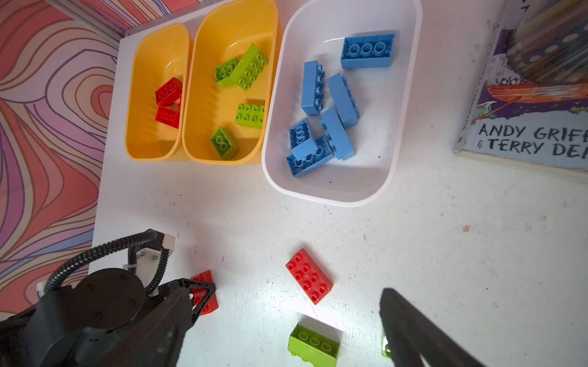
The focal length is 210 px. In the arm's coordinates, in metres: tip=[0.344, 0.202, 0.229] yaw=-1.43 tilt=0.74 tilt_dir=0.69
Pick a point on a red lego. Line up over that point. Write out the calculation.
Red lego: pixel (309, 276)
Spot straight below the gripper: (346, 242)
Error right in the image ≈ -0.050 m
Error up in the image ≈ -0.042 m
Image right, in the arm's axes = (cos(yaw), sin(yaw)) = (cos(-1.43), sin(-1.43)) = (0.140, -0.990)
Image up, in the arm's axes = (-sin(yaw), cos(yaw)) = (0.990, 0.140)
Move = error right · image right + error up · image up = -0.050 · (0.140, -0.990) + (-0.042) · (0.990, 0.140) = (-0.049, 0.044) m
New position = tip + move = (0.344, 0.202) + (-0.049, 0.044) = (0.295, 0.246) m
Distance to move = √((-0.049)² + 0.044²) = 0.066 m
Lined up before moving (within 0.02 m)? 0.066 ≥ 0.02, so no
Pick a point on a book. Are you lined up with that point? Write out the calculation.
Book: pixel (525, 124)
Spot straight below the gripper: (346, 242)
Error right in the image ≈ 0.182 m
Error up in the image ≈ 0.119 m
Image right, in the arm's axes = (cos(yaw), sin(yaw)) = (cos(-1.43), sin(-1.43)) = (0.140, -0.990)
Image up, in the arm's axes = (-sin(yaw), cos(yaw)) = (0.990, 0.140)
Move = error right · image right + error up · image up = 0.182 · (0.140, -0.990) + 0.119 · (0.990, 0.140) = (0.143, -0.164) m
New position = tip + move = (0.344, 0.202) + (0.143, -0.164) = (0.487, 0.038) m
Distance to move = √(0.143² + (-0.164)²) = 0.218 m
Lined up (within 0.02 m)? 0.218 ≥ 0.02, so no
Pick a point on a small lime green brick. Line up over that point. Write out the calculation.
Small lime green brick: pixel (223, 142)
Spot straight below the gripper: (346, 242)
Error right in the image ≈ -0.200 m
Error up in the image ≈ 0.158 m
Image right, in the arm's axes = (cos(yaw), sin(yaw)) = (cos(-1.43), sin(-1.43)) = (0.140, -0.990)
Image up, in the arm's axes = (-sin(yaw), cos(yaw)) = (0.990, 0.140)
Move = error right · image right + error up · image up = -0.200 · (0.140, -0.990) + 0.158 · (0.990, 0.140) = (0.128, 0.220) m
New position = tip + move = (0.344, 0.202) + (0.128, 0.220) = (0.472, 0.422) m
Distance to move = √(0.128² + 0.220²) = 0.255 m
Lined up before moving (within 0.02 m)? 0.255 ≥ 0.02, so no
